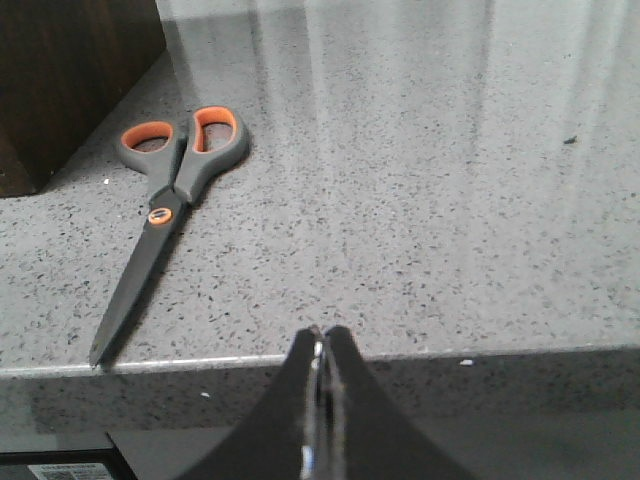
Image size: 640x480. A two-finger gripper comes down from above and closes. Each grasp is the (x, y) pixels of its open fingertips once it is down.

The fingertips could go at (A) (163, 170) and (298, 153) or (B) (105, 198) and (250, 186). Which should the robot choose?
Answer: B

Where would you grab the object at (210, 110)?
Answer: [[128, 211], [229, 189]]

